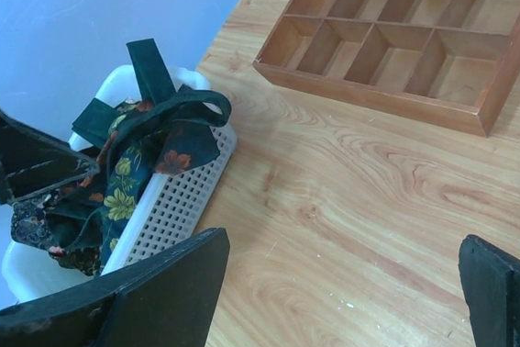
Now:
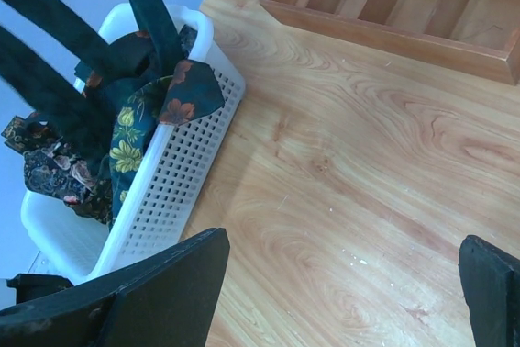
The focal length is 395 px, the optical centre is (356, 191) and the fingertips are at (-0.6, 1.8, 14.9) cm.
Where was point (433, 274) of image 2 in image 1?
[418, 314]
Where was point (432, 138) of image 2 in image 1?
[414, 185]
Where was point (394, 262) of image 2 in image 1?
[381, 304]
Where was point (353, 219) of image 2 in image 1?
[340, 264]
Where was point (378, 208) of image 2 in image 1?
[364, 253]
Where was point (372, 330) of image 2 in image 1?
out of view
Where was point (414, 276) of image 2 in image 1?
[399, 317]
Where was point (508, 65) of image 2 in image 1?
[479, 119]
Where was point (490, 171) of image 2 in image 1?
[468, 214]
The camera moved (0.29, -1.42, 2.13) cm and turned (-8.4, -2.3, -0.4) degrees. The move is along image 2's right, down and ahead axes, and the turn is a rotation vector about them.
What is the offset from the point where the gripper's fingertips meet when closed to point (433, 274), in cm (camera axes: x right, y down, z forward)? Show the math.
Match in image 1: (418, 314)
Lens distortion: small
With the camera's turn undone = (418, 314) rotated by (8.4, 2.3, 0.4) degrees = (431, 254)
Shift in y = 254 - 274 = -20 px
Pixels from centre = 254 - 191 = 63 px
Depth = (focal length * move down - pixels from centre * move ahead) / shift = (395 * (-1.42) - 63 * 2.13) / (-20) = (-560.9 - 134.19) / (-20) = -695.09 / (-20) = 34.8 cm
Right of the camera = (x - centre x) * depth / focal length = (433 - 356) * 34.8 / 395 = 6.8 cm
Down from the camera = (y - centre y) * depth / focal length = (274 - 191) * 34.8 / 395 = 7.3 cm
From the fingertips = (right, down, depth) - fingertips = (6.8, 7.3, 34.8) - (-0.6, 1.8, 14.9) = (7.4, 5.5, 19.9) cm
Between the fingers? no
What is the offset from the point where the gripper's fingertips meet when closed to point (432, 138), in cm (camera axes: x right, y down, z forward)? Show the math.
Match in image 1: (414, 185)
Lens distortion: small
With the camera's turn undone = (414, 185) rotated by (8.4, 2.3, 0.4) degrees = (431, 127)
Shift in y = 127 - 138 = -11 px
Pixels from centre = 127 - 191 = -64 px
Depth = (focal length * move down - pixels from centre * move ahead) / shift = (395 * (-1.42) - (-64) * 2.13) / (-11) = (-560.9 - (-136.32)) / (-11) = -424.58 / (-11) = 38.6 cm
Right of the camera = (x - centre x) * depth / focal length = (432 - 356) * 38.6 / 395 = 7.4 cm
Down from the camera = (y - centre y) * depth / focal length = (138 - 191) * 38.6 / 395 = -5.2 cm
From the fingertips = (right, down, depth) - fingertips = (7.4, -5.2, 38.6) - (-0.6, 1.8, 14.9) = (8.0, -7.0, 23.7) cm
Between the fingers? no
